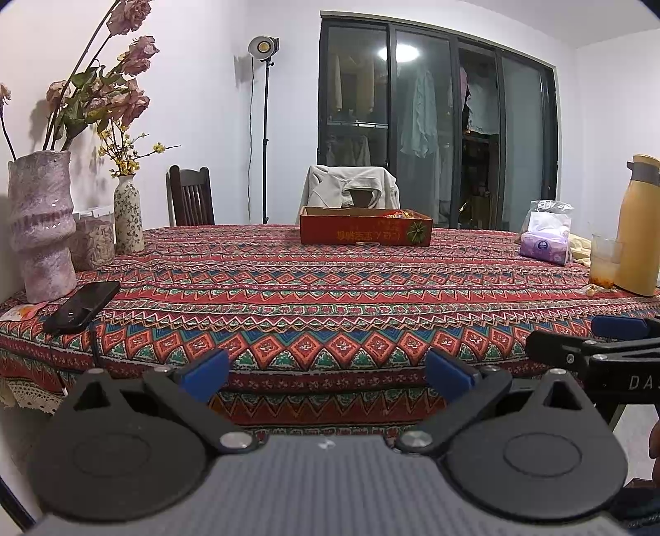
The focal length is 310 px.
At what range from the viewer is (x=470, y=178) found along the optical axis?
3002 millimetres

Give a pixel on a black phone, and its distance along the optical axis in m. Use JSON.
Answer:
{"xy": [83, 307], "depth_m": 0.319}

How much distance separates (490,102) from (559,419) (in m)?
3.628

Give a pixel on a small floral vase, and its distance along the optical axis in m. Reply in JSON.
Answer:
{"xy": [128, 215], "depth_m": 0.601}

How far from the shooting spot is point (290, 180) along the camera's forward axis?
213.7 cm

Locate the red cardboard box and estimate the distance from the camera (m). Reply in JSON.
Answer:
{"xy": [365, 230], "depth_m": 0.721}

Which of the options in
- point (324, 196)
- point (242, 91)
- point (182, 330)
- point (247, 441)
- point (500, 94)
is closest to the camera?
point (247, 441)

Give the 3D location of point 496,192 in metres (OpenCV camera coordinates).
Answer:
(1.514, -0.736, 2.402)

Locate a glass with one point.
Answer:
(604, 264)

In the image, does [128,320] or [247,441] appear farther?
[128,320]

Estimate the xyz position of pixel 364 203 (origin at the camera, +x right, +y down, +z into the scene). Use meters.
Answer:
(0.195, -0.385, 1.630)

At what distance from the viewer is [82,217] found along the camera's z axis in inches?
18.13

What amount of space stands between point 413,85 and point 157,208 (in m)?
2.218

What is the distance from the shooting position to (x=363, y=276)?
0.505 metres

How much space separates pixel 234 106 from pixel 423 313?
1888 mm

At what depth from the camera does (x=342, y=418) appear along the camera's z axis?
0.276 m

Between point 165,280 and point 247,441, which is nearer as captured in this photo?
point 247,441

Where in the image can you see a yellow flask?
[639, 227]

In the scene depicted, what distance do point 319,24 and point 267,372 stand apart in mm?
2576

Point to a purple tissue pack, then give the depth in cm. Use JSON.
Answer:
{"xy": [544, 243], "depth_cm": 63.3}

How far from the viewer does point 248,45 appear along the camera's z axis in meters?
1.591

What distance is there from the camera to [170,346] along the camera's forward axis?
0.901 ft

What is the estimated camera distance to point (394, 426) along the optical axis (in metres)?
0.277
